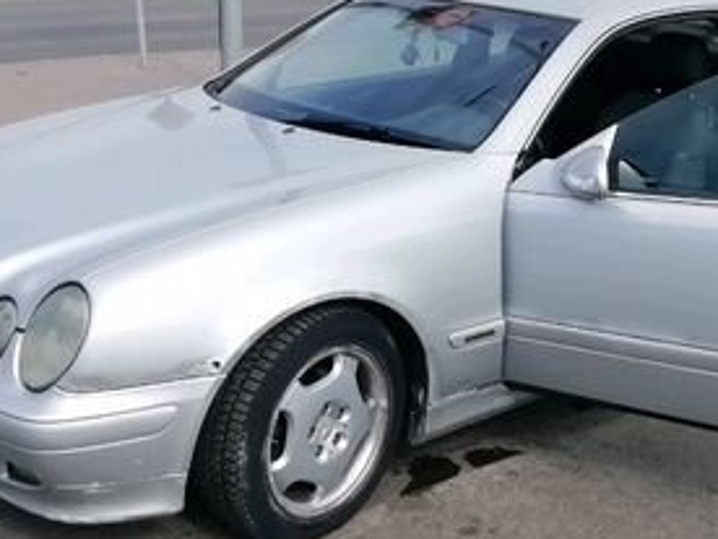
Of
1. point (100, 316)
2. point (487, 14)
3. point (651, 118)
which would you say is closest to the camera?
point (100, 316)

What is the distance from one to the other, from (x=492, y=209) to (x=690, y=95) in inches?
25.8

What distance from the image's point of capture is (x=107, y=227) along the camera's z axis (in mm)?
3284

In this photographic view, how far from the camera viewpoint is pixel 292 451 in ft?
11.0

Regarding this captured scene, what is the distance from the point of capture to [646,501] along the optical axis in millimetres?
3767

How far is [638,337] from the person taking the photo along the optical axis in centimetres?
349

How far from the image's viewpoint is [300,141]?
12.8 feet

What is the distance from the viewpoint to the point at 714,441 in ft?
13.7

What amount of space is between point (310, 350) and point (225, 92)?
1664 mm

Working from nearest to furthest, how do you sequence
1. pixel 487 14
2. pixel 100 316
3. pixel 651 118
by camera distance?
pixel 100 316 → pixel 651 118 → pixel 487 14

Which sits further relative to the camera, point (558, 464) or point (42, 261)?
point (558, 464)

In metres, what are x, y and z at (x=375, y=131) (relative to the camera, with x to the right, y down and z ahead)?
(0.05, -0.42, 3.91)

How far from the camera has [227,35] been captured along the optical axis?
7.90m

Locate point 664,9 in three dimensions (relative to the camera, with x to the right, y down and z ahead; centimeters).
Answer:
(99, -85, 412)

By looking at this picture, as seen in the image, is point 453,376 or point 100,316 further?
point 453,376

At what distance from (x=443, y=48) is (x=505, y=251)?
933 millimetres

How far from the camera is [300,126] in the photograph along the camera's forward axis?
407 centimetres

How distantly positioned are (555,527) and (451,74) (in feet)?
4.78

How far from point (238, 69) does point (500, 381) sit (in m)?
1.75

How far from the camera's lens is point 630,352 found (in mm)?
3515

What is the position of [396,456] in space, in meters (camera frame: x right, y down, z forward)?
(0.11, 0.57, 3.95)

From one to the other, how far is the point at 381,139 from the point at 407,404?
31.6 inches

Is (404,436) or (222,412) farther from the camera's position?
(404,436)
